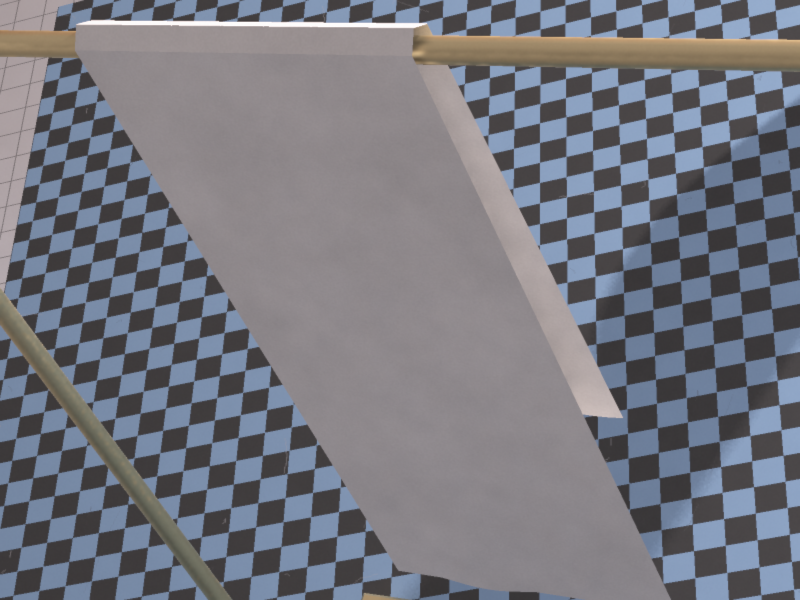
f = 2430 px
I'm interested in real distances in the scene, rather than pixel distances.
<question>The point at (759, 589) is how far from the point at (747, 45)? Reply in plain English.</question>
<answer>As the crow flies, the point at (747, 45) to the point at (759, 589) is 0.511 meters.</answer>
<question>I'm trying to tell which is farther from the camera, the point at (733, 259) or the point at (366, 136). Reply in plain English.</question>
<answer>Of the two, the point at (733, 259) and the point at (366, 136), the farther is the point at (733, 259).</answer>
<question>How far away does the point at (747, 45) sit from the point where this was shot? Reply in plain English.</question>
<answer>Judging by eye, the point at (747, 45) is 0.617 meters from the camera.</answer>
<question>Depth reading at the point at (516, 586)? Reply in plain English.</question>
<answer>The distance between the camera and the point at (516, 586) comes out to 0.881 meters.</answer>
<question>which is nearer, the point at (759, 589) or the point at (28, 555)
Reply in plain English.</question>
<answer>In this photo, of the point at (759, 589) and the point at (28, 555), the one closer to the camera is the point at (759, 589).</answer>
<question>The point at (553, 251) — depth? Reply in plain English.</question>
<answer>The photo places the point at (553, 251) at a depth of 1.259 meters.</answer>
